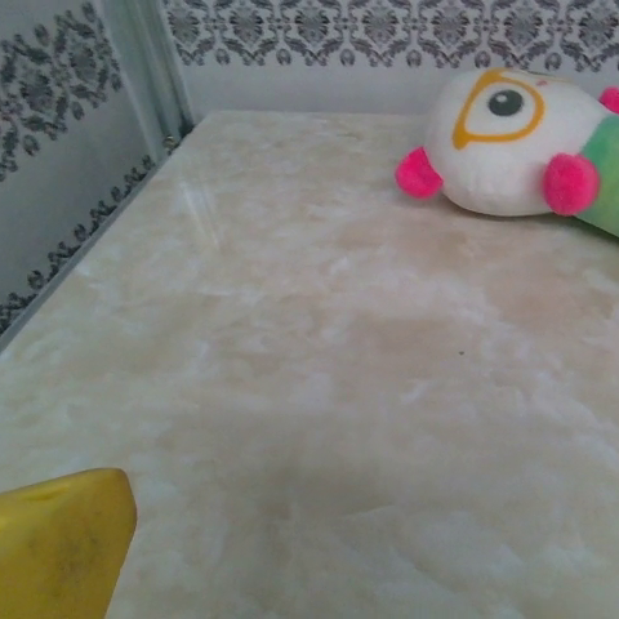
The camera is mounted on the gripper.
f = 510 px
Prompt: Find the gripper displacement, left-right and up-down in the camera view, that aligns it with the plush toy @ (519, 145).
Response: Right by 7.7cm, up by 3.2cm.

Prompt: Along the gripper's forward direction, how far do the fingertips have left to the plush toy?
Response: 23.2cm.

